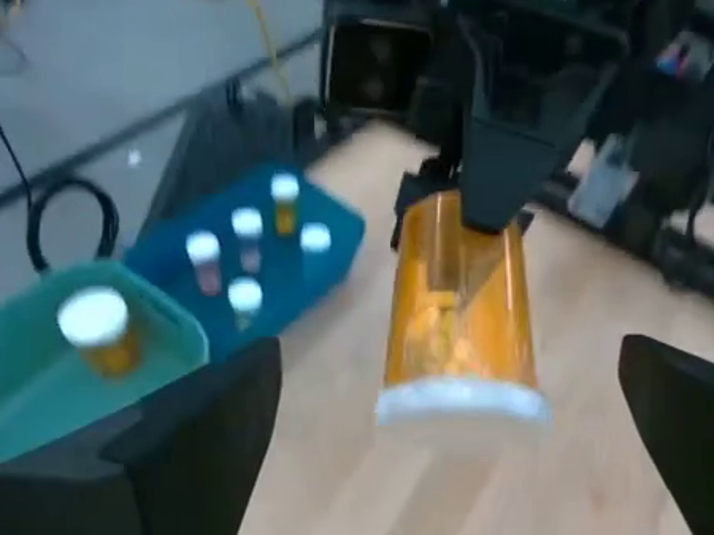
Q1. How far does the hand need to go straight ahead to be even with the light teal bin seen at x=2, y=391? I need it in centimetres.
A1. 23.0 cm

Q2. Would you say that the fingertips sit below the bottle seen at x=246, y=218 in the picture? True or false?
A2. true

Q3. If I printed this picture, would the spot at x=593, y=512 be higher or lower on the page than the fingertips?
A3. lower

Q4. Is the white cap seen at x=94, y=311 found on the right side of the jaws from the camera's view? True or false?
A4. false

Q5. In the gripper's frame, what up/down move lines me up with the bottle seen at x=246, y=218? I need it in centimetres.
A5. 5.8 cm down

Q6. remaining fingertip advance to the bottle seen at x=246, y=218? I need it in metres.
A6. 0.357 m

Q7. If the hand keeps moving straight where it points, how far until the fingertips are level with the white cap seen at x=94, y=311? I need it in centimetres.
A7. 24.8 cm

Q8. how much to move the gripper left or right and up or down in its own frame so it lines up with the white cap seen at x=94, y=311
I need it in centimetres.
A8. 24.3 cm left / 10.2 cm down

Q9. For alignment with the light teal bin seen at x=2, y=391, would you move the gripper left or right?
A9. left

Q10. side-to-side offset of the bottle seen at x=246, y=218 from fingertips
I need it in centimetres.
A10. 15.7 cm left

